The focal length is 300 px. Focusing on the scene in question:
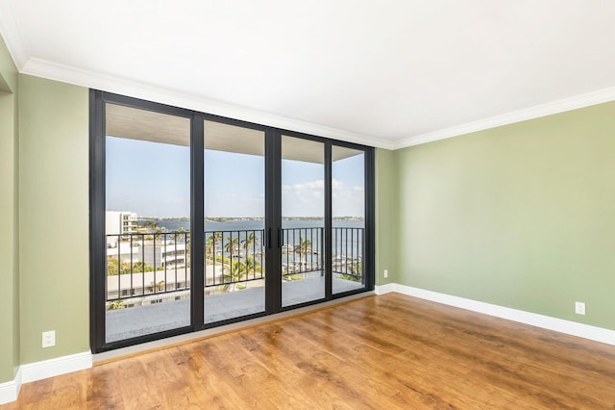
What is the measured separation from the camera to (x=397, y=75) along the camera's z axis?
265cm

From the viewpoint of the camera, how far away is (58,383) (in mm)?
2314

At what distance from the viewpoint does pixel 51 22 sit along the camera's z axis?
1904mm

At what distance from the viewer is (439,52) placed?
226 centimetres

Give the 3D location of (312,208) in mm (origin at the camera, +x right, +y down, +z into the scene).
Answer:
(78, 50, 4480)

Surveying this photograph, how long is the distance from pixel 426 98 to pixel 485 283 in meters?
2.50

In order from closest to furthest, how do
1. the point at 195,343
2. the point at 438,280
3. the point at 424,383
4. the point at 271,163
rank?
the point at 424,383 < the point at 195,343 < the point at 271,163 < the point at 438,280

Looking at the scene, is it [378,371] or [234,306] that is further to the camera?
[234,306]

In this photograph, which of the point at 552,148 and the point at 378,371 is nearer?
the point at 378,371

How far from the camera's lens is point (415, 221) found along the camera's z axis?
4844 millimetres

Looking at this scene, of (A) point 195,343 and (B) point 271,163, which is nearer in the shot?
(A) point 195,343

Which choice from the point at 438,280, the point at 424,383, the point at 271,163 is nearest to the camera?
the point at 424,383

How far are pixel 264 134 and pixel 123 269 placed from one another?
2668 mm

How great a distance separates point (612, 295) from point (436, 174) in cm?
232

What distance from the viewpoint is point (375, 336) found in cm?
322

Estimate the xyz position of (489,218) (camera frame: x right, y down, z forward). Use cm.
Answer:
(236, 18, 393)

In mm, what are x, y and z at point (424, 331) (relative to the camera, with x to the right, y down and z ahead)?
(1286, 1392, 3348)

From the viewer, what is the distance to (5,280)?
2.10 metres

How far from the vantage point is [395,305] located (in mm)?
4305

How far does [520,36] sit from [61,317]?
13.1 ft

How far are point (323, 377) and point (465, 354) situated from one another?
1378 mm

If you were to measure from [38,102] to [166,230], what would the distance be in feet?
6.30

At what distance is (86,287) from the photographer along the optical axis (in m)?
2.55
